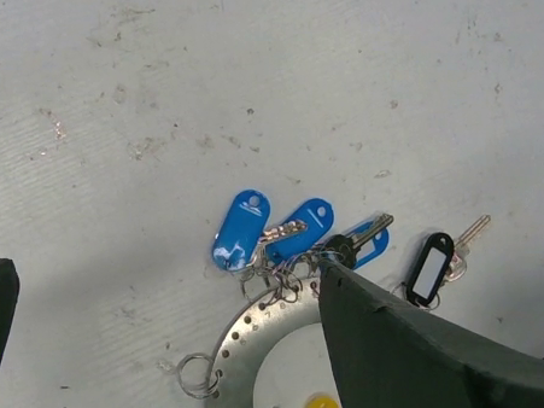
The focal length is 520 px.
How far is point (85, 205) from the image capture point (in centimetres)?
27.2

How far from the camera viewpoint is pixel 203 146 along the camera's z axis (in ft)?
0.975

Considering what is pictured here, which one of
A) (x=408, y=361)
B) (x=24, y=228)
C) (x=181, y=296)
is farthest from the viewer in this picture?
(x=181, y=296)

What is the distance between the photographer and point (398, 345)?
97mm

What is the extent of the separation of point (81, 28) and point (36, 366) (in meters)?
0.185

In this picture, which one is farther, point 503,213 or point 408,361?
point 503,213

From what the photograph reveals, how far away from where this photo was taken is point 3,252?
25.5 cm

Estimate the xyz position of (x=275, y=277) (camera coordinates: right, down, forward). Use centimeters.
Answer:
(0.1, 4.2, 30.8)

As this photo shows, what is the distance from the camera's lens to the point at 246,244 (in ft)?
0.974

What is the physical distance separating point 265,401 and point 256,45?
20.8 centimetres

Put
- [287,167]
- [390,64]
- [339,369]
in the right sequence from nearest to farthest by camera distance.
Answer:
[339,369]
[287,167]
[390,64]

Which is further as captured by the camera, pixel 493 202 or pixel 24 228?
pixel 493 202

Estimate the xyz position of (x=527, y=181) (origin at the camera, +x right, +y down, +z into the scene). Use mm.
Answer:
(166, -14, 376)

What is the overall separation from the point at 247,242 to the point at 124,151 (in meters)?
0.086

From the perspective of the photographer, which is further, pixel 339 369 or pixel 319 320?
pixel 319 320

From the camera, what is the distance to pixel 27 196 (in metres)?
0.261

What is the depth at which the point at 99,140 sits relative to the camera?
0.906 feet

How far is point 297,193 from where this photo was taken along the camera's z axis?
31.7 cm

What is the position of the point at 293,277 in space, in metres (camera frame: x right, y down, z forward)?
(0.012, 0.043, 0.312)

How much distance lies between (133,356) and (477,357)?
228 mm

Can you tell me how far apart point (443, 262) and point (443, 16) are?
158 mm

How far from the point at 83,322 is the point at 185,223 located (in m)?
0.078

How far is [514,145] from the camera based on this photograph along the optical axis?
0.373 meters
